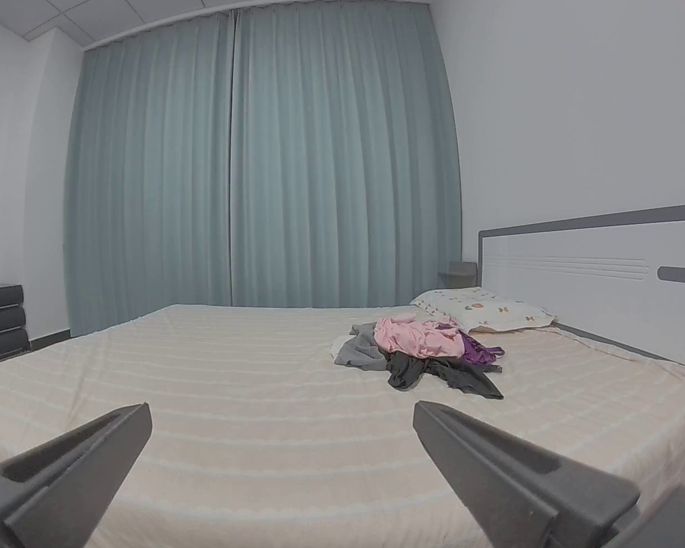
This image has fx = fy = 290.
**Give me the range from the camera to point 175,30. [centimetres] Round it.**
Roughly 176 centimetres.

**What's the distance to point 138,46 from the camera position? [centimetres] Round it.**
Around 173 centimetres.

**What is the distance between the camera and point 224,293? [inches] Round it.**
That's 77 inches.

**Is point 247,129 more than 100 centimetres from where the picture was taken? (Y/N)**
Y

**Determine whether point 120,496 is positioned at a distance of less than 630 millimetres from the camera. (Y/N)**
Y

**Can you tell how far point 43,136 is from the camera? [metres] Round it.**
That's 1.42 metres.

